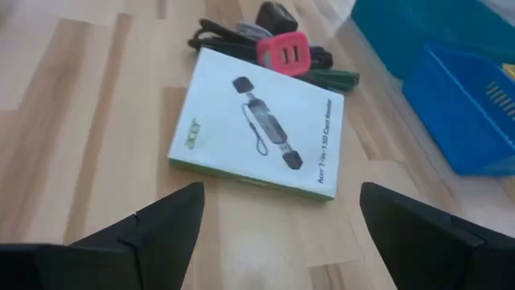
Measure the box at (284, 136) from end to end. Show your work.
Real span ~ 11.6 cm
Opposite edges: (183, 105), (339, 153)
Apparent span = sqrt((339 - 183)**2 + (153 - 105)**2) = 163 px
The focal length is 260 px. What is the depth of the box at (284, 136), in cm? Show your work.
Distance from the camera = focal length * real span / apparent span = 260 * 11.6 / 163 = 18.5 cm
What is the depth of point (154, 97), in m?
0.21
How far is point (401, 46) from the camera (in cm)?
32.7
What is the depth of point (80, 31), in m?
0.23
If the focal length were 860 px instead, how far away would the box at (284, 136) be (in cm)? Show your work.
Distance from the camera = focal length * real span / apparent span = 860 * 11.6 / 163 = 61.2 cm
